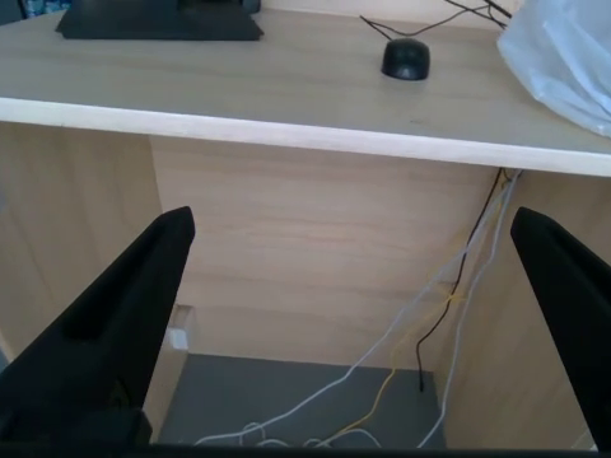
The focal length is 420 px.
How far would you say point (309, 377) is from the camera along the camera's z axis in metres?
1.11

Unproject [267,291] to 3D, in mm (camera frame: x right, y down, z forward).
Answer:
(-88, 152, 1002)

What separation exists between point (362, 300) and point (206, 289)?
37.5 centimetres

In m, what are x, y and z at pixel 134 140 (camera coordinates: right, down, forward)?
(-0.287, -0.149, 0.714)

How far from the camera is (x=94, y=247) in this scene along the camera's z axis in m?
0.64

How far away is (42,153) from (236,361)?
0.79m

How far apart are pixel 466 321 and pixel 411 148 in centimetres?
74.5

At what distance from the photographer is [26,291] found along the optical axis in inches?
19.67

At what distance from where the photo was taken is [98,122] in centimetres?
31.3

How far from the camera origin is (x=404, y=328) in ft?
3.41

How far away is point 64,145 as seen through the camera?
1.759ft

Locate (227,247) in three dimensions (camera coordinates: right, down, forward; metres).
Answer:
(-0.170, 0.041, 0.921)

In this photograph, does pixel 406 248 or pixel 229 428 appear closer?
pixel 406 248

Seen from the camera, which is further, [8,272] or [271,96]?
[8,272]

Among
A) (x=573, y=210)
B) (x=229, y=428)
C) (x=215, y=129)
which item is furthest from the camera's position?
(x=229, y=428)

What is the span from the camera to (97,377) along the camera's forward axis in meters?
0.08

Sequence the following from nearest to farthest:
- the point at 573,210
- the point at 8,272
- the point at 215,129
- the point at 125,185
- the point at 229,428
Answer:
the point at 215,129 < the point at 8,272 < the point at 573,210 < the point at 125,185 < the point at 229,428

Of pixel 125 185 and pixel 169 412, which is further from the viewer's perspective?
pixel 169 412

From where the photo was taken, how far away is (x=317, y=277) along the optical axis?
0.96m

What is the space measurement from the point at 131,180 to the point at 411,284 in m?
0.63

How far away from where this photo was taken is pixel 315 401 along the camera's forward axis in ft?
3.50

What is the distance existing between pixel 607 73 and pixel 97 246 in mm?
659

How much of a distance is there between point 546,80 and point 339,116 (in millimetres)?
187
